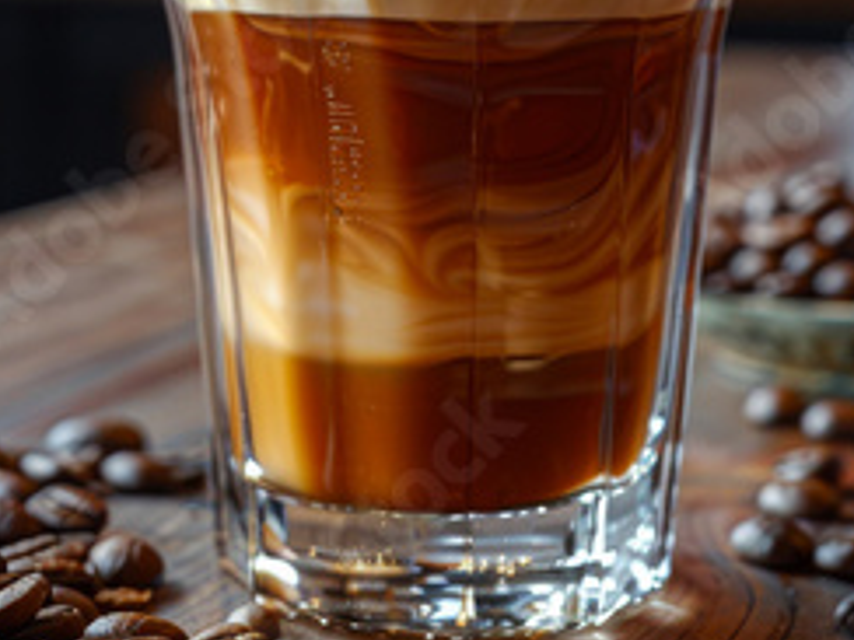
Report the depth value at the glass base. In cm, please. Leave out the unit.

38.2

What's the distance between the glass of layered coffee at (449, 19) and the glass base at (453, 557)? In cm, please. Leave out the unit.

6.5

Which would the camera see as farther away: the spot at pixel (743, 354) or the spot at pixel (309, 8)?

spot at pixel (743, 354)

So how far away from us is the glass of layered coffee at (449, 19) in this picture? In cm, please. Leave out the unit.

38.3

Could you work out the distance between the spot at pixel (309, 8) and the spot at pixel (292, 159)? In cm, please. Leave out the unit.

2.0

What distance separates the spot at pixel (292, 159) from the camera? In cm, please. Leave out the unit.

39.4

